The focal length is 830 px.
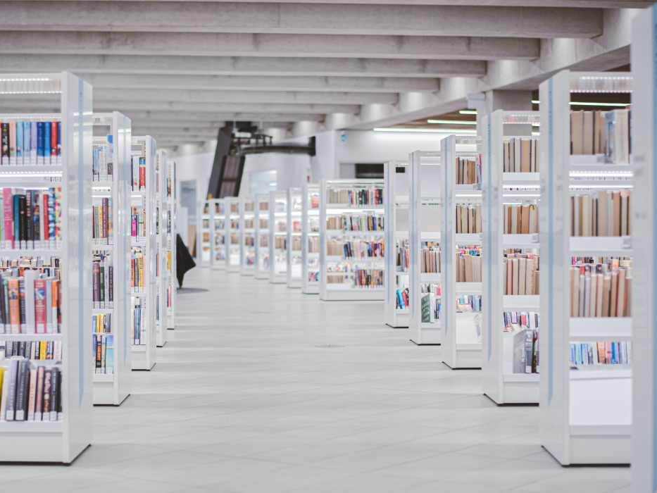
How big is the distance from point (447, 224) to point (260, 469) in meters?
3.81

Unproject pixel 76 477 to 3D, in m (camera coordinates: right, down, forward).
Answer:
(-1.26, 1.16, 4.07)

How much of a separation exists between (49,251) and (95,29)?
5.75 metres

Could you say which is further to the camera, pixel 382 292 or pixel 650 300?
pixel 382 292

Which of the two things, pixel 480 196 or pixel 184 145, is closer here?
pixel 480 196

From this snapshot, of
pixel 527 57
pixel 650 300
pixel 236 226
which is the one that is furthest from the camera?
pixel 236 226

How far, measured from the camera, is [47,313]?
13.9 feet

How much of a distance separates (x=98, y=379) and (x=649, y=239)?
3.90 metres

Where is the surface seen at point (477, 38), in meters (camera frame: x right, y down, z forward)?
(2.00, -2.80, 11.28)

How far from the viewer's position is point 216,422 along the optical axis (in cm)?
531

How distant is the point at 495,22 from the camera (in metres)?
9.81

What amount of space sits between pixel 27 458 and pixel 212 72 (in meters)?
8.61

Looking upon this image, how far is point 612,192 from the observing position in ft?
15.1

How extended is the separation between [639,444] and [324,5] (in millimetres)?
7074

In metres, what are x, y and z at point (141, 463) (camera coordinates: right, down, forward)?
(-1.00, 1.16, 4.37)

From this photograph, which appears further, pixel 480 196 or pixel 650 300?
pixel 480 196

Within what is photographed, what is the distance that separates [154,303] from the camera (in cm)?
749

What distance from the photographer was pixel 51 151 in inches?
169

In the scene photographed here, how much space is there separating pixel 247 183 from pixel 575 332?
68.9 feet

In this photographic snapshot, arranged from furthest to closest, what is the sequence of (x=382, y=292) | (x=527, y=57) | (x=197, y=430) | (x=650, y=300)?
1. (x=382, y=292)
2. (x=527, y=57)
3. (x=197, y=430)
4. (x=650, y=300)

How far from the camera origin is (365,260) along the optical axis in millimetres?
14269

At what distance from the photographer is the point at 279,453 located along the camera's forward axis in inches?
181

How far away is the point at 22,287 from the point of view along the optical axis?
420 cm
